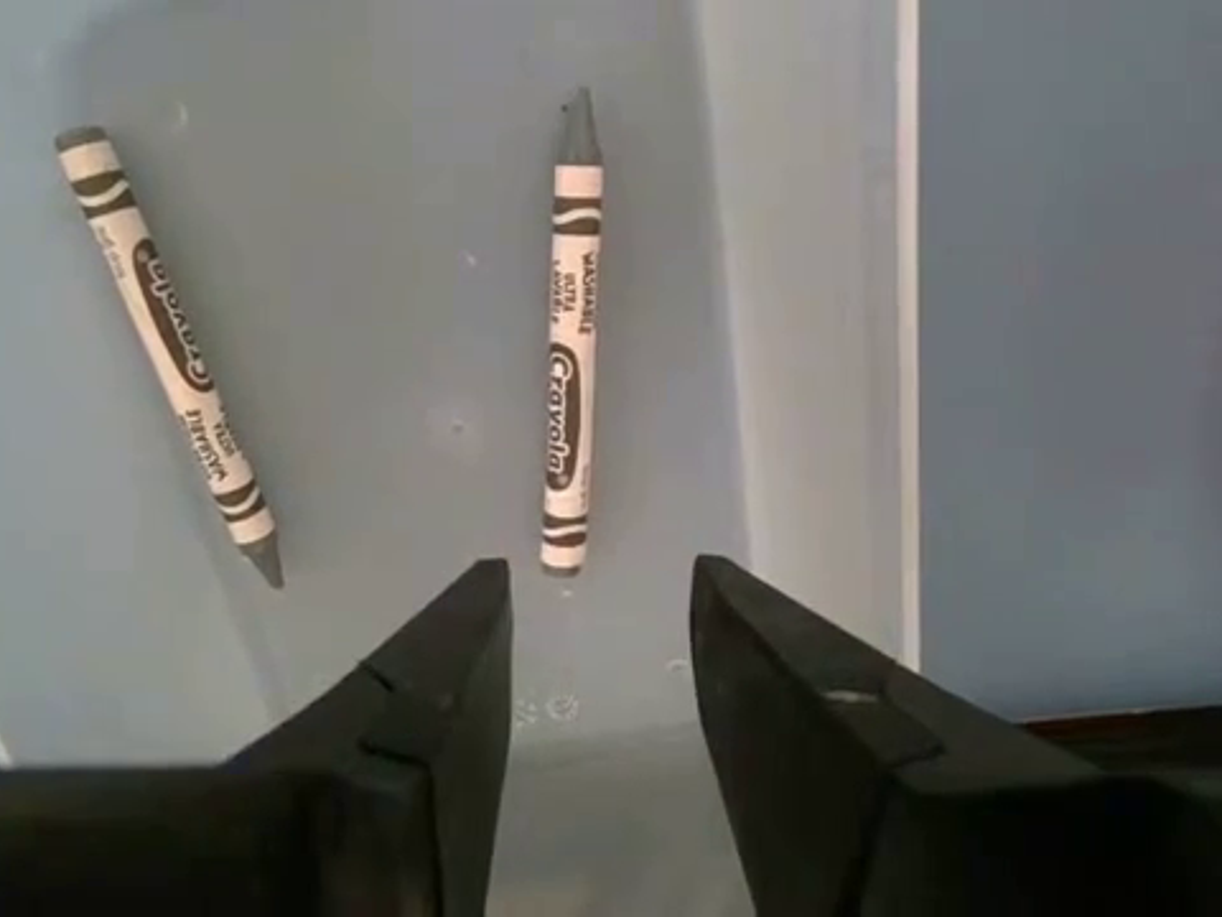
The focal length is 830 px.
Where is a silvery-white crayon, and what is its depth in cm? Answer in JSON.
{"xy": [90, 164], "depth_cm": 14.0}
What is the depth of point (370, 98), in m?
0.14
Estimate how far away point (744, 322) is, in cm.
16.0
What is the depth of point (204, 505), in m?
0.17
